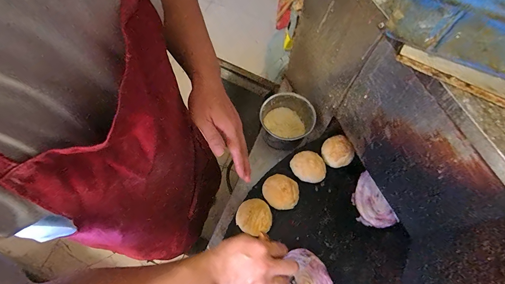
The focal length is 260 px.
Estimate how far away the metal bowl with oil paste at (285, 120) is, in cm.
63.3
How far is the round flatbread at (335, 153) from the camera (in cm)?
57.8
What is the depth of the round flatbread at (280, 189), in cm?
54.4
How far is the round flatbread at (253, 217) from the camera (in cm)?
52.0
